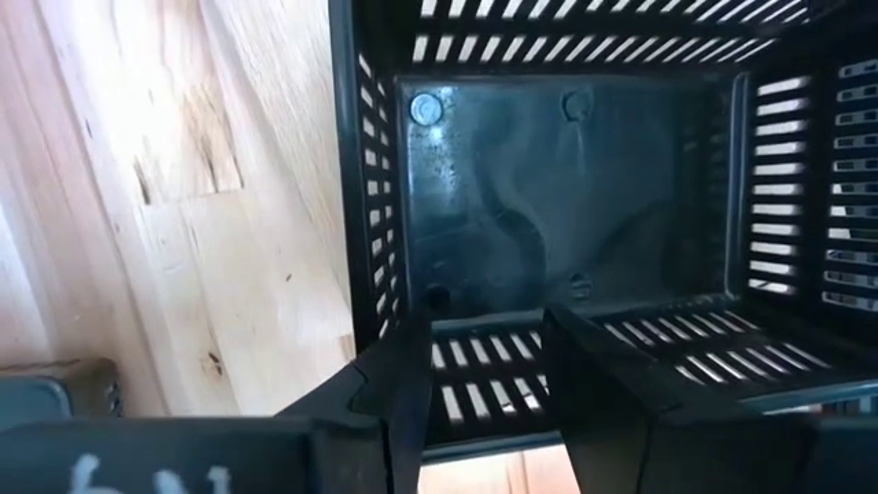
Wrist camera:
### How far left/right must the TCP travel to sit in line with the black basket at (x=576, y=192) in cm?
4.8 cm to the right, approximately.

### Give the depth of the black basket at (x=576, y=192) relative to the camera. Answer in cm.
19.8 cm, roughly.

